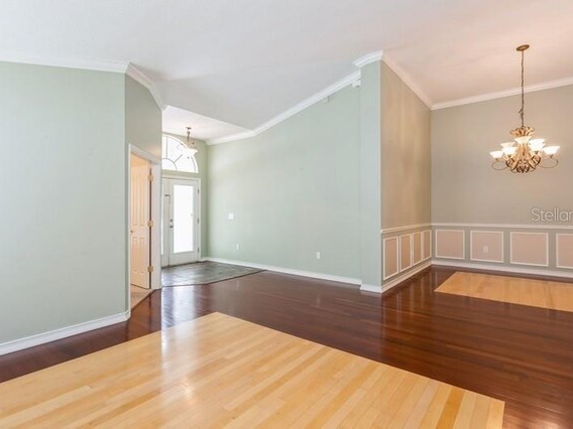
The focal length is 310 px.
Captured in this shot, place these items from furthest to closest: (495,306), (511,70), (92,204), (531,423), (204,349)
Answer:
(511,70)
(495,306)
(92,204)
(204,349)
(531,423)

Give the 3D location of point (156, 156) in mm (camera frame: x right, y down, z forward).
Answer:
(-1926, -861, 4663)

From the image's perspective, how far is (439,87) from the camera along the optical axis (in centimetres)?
578

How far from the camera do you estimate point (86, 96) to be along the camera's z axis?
10.8 feet

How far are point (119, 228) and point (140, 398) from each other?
2.03 meters

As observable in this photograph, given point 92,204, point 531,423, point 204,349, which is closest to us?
point 531,423

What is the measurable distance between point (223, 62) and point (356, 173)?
271 centimetres

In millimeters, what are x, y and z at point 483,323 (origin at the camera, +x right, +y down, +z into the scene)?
(2165, 1202, 3473)

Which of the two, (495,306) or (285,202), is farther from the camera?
(285,202)

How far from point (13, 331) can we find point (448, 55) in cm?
614

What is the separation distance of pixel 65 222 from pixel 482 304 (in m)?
5.03

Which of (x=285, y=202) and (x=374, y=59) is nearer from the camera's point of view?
(x=374, y=59)

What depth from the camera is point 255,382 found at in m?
2.30

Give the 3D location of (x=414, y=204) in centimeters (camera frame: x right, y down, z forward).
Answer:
(238, -18, 589)

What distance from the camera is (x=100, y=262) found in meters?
3.42

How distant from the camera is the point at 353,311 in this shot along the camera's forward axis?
3884 mm

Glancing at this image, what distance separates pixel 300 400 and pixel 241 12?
3.23 metres

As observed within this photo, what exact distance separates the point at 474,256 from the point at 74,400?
6.80m

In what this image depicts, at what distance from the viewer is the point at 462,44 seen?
4.21 metres

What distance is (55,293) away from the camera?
10.2 ft

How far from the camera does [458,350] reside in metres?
2.81

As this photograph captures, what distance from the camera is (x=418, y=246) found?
238 inches
